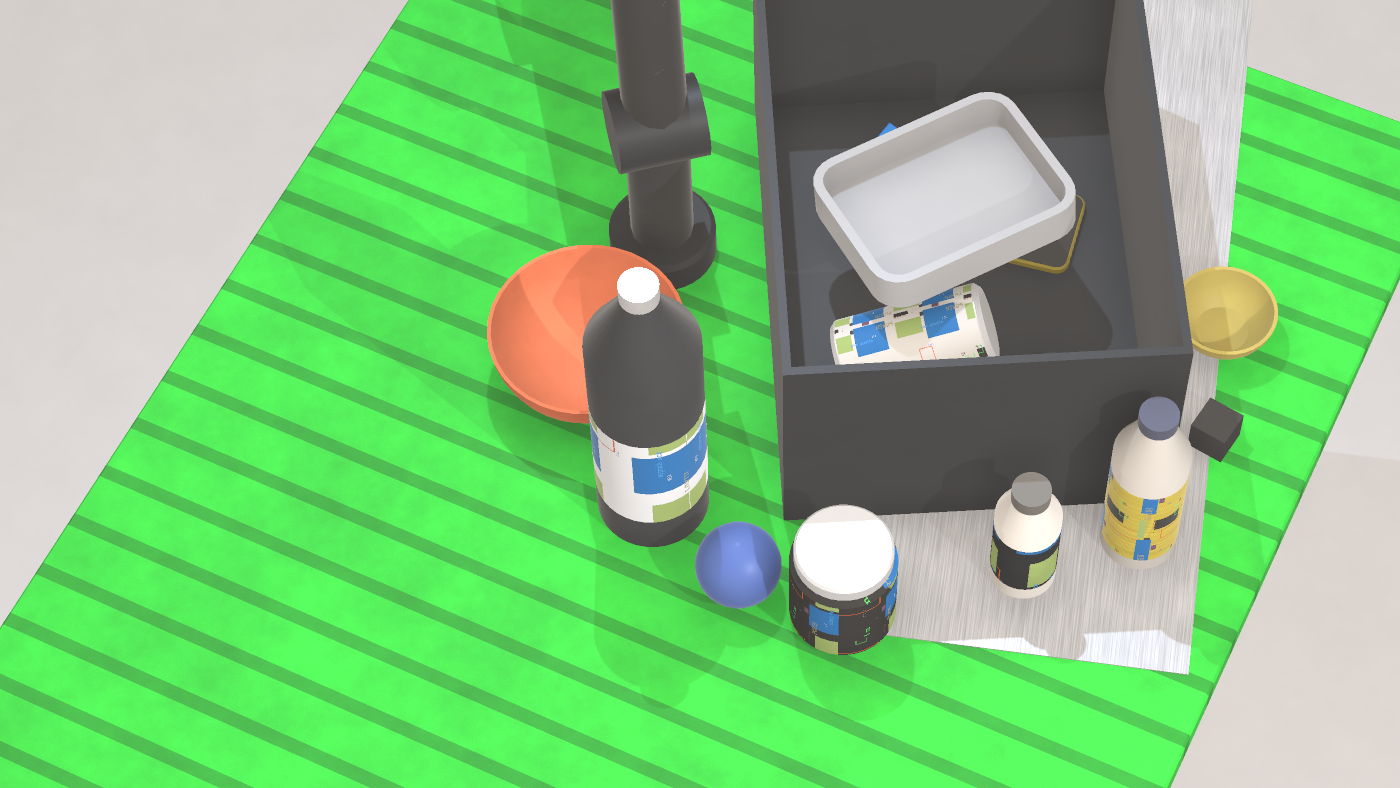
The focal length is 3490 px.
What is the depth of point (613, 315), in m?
2.506
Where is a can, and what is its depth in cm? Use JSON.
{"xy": [919, 330], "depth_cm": 272.0}
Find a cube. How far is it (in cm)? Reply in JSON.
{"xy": [1215, 429], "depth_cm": 273.1}
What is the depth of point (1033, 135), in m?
2.752
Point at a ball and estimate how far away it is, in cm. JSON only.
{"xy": [738, 565], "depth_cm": 264.3}
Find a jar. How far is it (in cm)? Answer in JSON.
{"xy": [843, 580], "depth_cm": 258.9}
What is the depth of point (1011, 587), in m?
2.681
